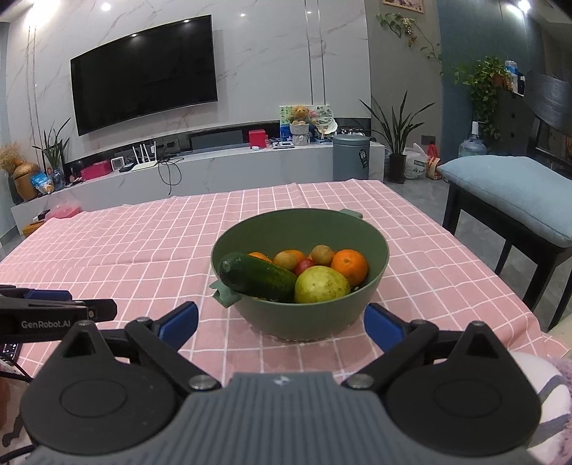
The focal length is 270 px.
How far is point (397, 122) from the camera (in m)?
1.889
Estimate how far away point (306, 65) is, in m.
1.704
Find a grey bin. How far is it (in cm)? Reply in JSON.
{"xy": [350, 147], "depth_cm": 157.2}
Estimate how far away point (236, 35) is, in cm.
151.3
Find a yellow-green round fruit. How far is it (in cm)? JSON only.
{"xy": [318, 283], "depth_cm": 26.4}
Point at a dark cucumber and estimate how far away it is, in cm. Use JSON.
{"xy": [247, 275], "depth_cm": 21.8}
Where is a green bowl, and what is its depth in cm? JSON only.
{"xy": [271, 233], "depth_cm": 37.1}
